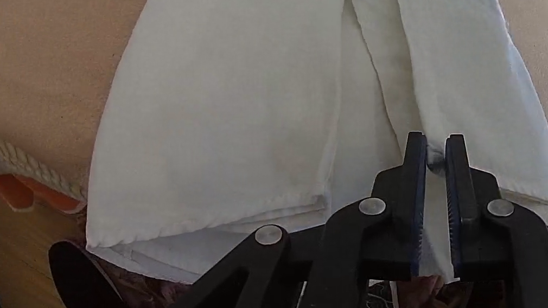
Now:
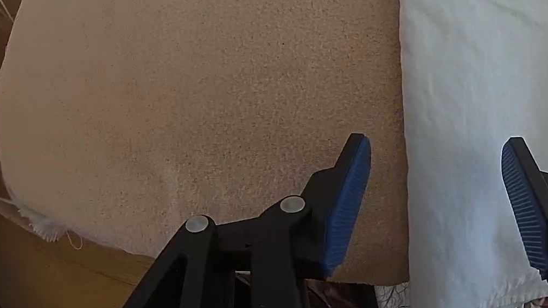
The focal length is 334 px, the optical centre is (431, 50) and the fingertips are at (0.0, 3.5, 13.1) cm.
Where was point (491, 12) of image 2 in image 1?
out of view
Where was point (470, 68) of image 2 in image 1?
[198, 7]
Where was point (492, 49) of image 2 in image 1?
out of view
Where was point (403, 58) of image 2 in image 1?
out of view
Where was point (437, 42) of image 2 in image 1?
out of view
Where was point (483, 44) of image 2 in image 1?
out of view
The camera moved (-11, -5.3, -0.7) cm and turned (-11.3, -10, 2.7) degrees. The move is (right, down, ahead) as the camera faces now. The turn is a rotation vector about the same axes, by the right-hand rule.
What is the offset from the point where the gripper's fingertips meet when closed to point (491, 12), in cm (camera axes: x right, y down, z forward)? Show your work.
In image 1: out of view, so can't triangulate
Depth ≈ 16.6 cm
Right of the camera = (x - centre x) × depth / focal length = (491 - 431) × 16.6 / 334 = 3.0 cm
Down from the camera = (y - centre y) × depth / focal length = (12 - 50) × 16.6 / 334 = -1.9 cm
From the fingertips = (right, down, depth) - fingertips = (3.0, -1.9, 16.6) - (0.0, 3.5, 13.1) = (3.0, -5.4, 3.5) cm
Between the fingers? no
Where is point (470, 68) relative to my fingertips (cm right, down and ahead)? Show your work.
In image 1: (198, 7)
Lens distortion: too large to triangulate
Depth ≈ 14.8 cm
Right of the camera = (x - centre x) × depth / focal length = (470 - 431) × 14.8 / 334 = 1.7 cm
Down from the camera = (y - centre y) × depth / focal length = (68 - 50) × 14.8 / 334 = 0.8 cm
From the fingertips = (right, down, depth) - fingertips = (1.7, 0.8, 14.8) - (0.0, 3.5, 13.1) = (1.7, -2.7, 1.7) cm
Between the fingers? no
